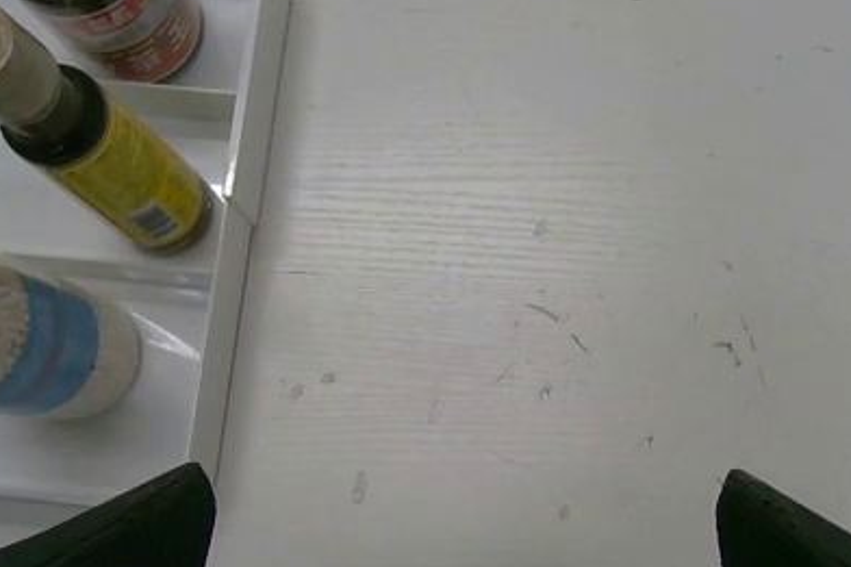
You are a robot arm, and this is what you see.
Q1. Lateral offset direction of the tray near (20, 450) relative to the TCP: left or right?
A1. left

Q2. What is the depth gap between the gripper fingertips and the tray near (20, 450), along the approach direction only (inches)? Round it.
A2. 5 inches

